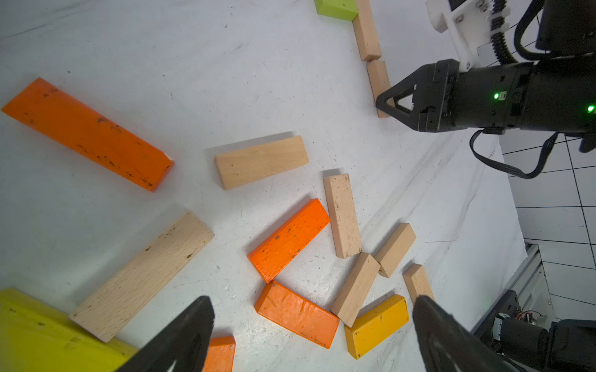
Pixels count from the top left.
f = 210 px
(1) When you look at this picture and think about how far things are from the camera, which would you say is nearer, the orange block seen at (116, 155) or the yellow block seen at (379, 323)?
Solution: orange block
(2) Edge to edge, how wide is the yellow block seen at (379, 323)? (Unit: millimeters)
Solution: 35
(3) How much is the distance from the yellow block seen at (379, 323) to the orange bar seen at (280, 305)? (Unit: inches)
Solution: 5.2
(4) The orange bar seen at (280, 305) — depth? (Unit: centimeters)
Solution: 19.4
